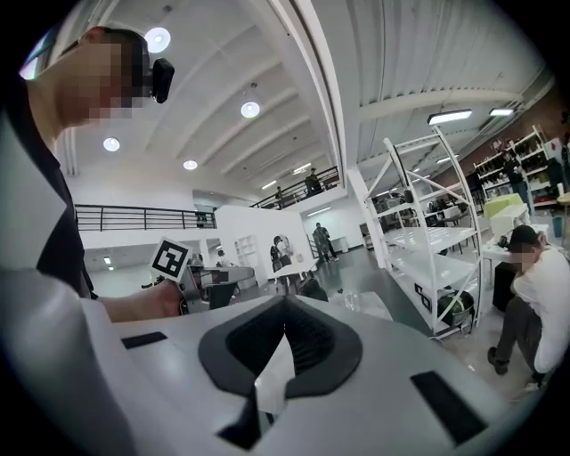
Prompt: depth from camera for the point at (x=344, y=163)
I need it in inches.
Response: 106.2 inches

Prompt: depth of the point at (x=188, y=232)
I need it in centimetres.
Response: 473.2 centimetres

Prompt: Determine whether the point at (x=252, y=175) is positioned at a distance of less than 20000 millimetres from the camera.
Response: Yes

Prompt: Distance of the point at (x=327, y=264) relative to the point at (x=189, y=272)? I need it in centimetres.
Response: 488.7 centimetres

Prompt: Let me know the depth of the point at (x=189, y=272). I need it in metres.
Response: 0.187 metres

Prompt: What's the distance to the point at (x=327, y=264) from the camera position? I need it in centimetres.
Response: 463.0 centimetres

